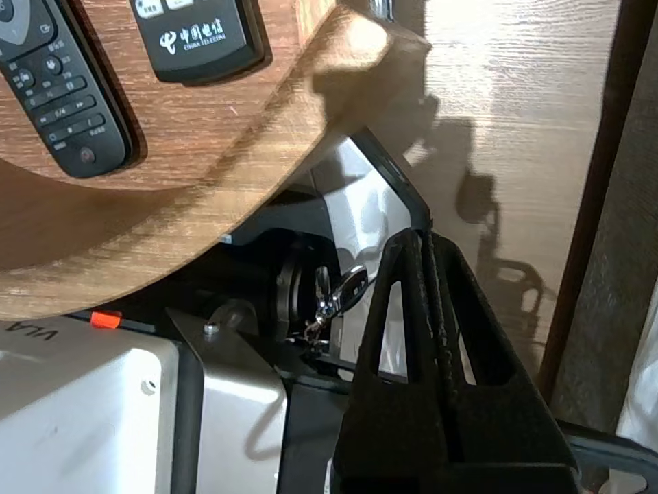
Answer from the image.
Of the spot at pixel (434, 138) and the spot at pixel (61, 151), the one sitting further away is the spot at pixel (434, 138).
In the real scene, the spot at pixel (505, 112) and the spot at pixel (605, 35) are separated by 15.3 cm, point to point.
The spot at pixel (505, 112) is farther from the camera than the spot at pixel (147, 88) by 38.5 cm.
The picture puts the spot at pixel (605, 35) at a depth of 53.9 cm.
